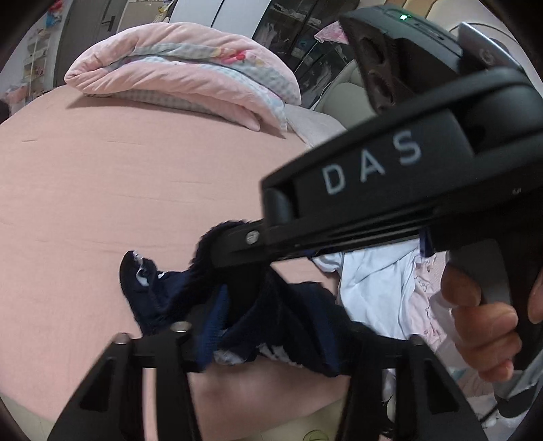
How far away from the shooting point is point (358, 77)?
3.451ft

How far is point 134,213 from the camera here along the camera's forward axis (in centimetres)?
28.6

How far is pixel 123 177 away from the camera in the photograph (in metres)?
0.326

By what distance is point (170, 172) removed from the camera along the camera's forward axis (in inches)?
15.15

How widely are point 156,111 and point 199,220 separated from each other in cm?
54.7

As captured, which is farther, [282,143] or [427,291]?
[282,143]

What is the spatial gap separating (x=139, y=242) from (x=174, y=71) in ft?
1.939

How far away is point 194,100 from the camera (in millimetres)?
603

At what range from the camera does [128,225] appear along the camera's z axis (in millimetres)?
268

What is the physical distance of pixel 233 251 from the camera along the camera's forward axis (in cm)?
8.9

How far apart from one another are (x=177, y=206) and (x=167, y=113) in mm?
493

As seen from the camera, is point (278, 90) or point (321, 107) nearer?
point (278, 90)

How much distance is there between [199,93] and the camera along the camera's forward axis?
0.556 metres

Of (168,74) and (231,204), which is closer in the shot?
(231,204)

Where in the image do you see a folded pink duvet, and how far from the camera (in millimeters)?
[183, 68], 487 millimeters

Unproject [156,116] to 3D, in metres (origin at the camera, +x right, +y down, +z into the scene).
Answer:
(-0.372, -0.384, 0.541)

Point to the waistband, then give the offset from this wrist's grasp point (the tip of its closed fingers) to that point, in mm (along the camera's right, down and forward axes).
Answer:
(205, 247), offset (-32, -27, -29)

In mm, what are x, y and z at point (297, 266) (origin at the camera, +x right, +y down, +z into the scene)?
(48, 58, 342)

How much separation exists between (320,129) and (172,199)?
2.806 ft
